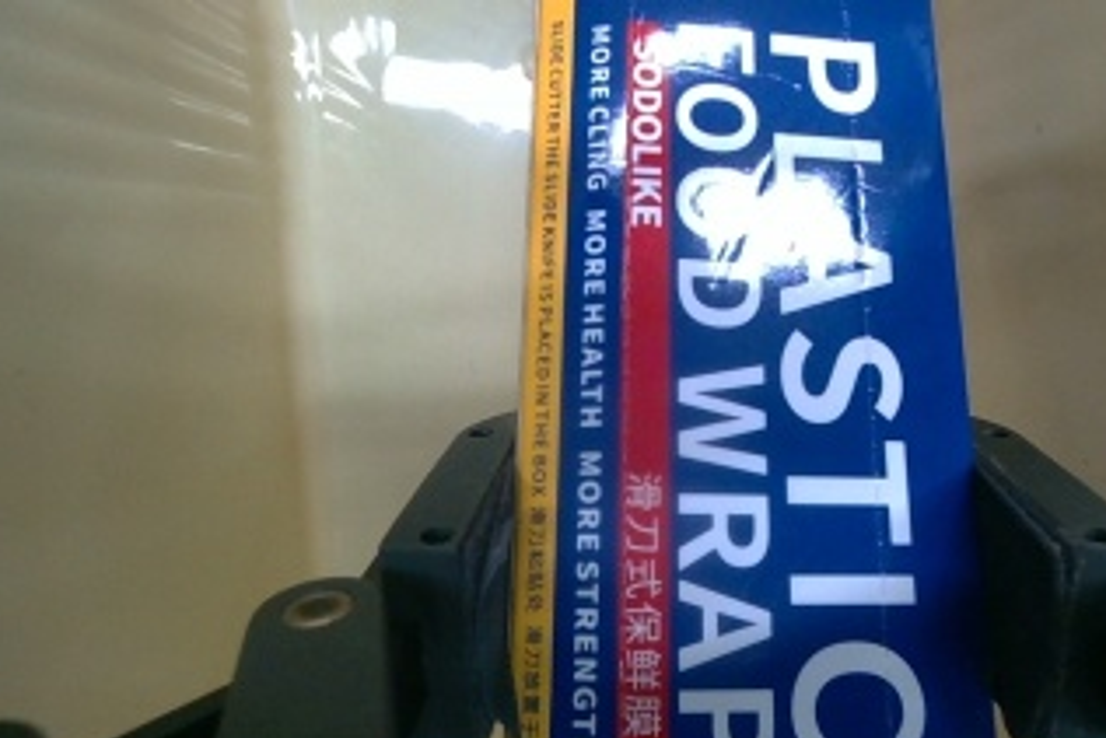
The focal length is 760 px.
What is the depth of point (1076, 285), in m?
0.111
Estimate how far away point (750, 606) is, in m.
0.084
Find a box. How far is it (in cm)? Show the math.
Pixel: (754, 701)
Opposite edges: (523, 419), (967, 419)
Span in the image = 967 - 523 = 444 px
Real span ≈ 5.2 cm
Depth = focal length · real span / span in the image = 760 · 5.2 / 444 = 8.9 cm
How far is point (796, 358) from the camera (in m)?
0.090
